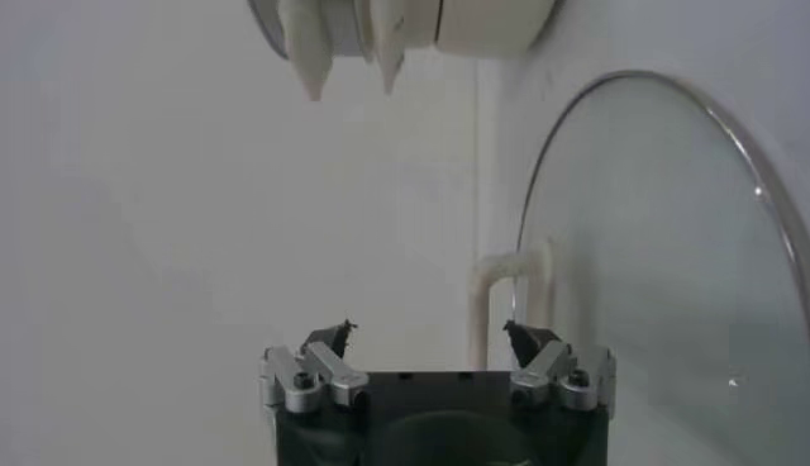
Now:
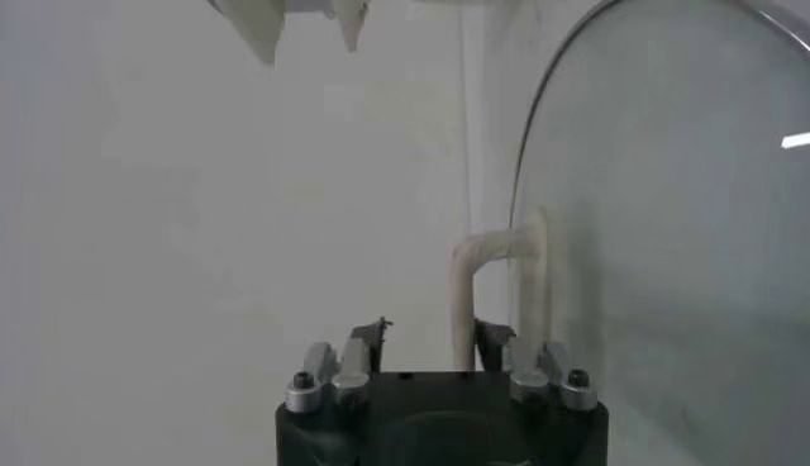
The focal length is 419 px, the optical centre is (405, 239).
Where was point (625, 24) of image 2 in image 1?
[620, 94]
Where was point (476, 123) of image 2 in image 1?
[488, 162]
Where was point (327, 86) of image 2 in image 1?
[352, 122]
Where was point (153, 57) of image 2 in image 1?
[197, 89]
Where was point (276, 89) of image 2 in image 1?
[306, 122]
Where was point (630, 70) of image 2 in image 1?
[624, 129]
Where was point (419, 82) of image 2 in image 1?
[437, 123]
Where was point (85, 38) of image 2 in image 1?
[138, 70]
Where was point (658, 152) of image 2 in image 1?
[644, 193]
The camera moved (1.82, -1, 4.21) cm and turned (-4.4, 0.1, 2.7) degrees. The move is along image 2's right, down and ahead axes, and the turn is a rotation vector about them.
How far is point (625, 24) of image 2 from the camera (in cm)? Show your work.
In image 1: (620, 94)
Lens distortion: small
Without the rotation = (620, 94) rotated by (4.4, -0.1, -2.7) degrees = (618, 47)
Parallax in y = 47 - 24 = 23 px
Pixels from centre = 47 - 239 = -192 px
Depth = (focal length * move down - pixels from centre * move ahead) / parallax = (419 * (-1) - (-192) * 4.21) / 23 = (-419 - (-808.32)) / 23 = 389.32 / 23 = 16.9 cm
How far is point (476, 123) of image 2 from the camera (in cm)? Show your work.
In image 1: (488, 162)
Lens distortion: small
Without the rotation = (488, 162) rotated by (4.4, -0.1, -2.7) degrees = (484, 124)
Parallax in x = 484 - 476 = 8 px, too small to triangulate
Estimated depth ~ 55.3 cm
